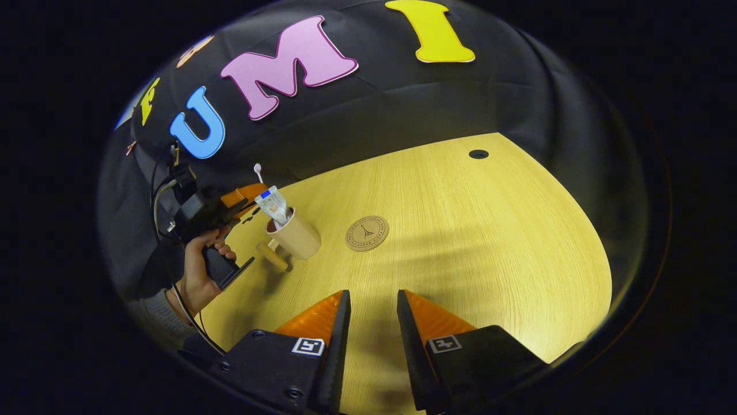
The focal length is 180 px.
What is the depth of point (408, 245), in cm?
29.5
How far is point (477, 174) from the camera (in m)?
0.350
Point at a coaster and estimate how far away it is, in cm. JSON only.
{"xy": [367, 232], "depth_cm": 35.6}
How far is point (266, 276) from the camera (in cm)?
37.1
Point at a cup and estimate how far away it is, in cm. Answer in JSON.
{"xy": [297, 238], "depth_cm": 34.1}
